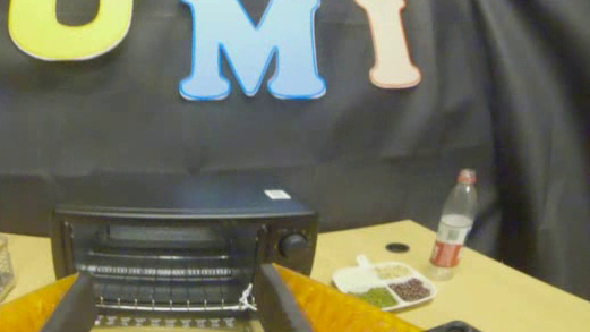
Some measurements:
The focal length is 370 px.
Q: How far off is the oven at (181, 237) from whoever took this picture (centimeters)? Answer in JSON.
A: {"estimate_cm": 66}
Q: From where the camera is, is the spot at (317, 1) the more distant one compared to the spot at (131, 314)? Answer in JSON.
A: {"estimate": true}
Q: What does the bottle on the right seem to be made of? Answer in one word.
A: Plastic
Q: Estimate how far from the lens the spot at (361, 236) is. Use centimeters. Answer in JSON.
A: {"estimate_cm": 89}
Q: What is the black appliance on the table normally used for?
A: Toasting, baking or heating food
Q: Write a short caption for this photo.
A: A toaster oven sits on a table in front of a dark cloth with colourful letters.
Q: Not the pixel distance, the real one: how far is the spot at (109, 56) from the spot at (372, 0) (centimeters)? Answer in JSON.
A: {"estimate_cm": 75}
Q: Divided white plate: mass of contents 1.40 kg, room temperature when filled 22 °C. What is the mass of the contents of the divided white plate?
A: The contents of the divided white plate have a mass of 1.40 kg.
